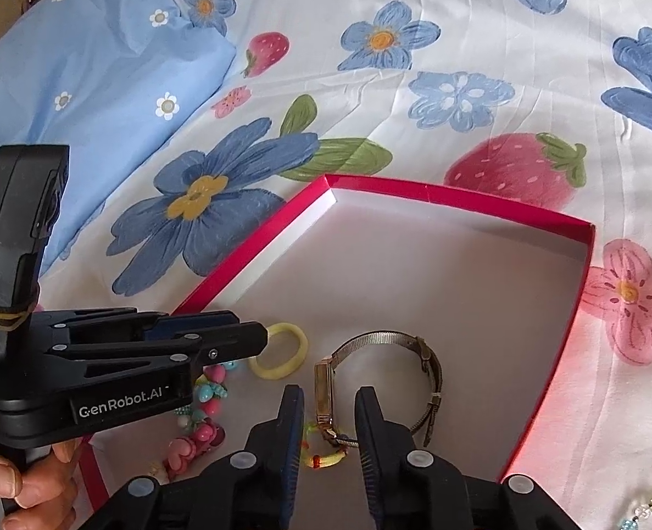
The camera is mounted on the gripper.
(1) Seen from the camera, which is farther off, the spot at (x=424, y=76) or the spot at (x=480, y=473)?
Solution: the spot at (x=424, y=76)
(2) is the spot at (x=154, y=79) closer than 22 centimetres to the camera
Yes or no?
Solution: no
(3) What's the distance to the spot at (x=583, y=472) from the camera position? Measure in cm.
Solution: ~9.1 centimetres
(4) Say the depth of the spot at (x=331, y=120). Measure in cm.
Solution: ~37.0 centimetres
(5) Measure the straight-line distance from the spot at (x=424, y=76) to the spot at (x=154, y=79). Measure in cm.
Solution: ~47.5 centimetres
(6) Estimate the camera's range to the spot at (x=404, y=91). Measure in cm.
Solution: ~33.7 centimetres
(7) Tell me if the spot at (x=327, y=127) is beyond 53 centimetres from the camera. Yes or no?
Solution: no
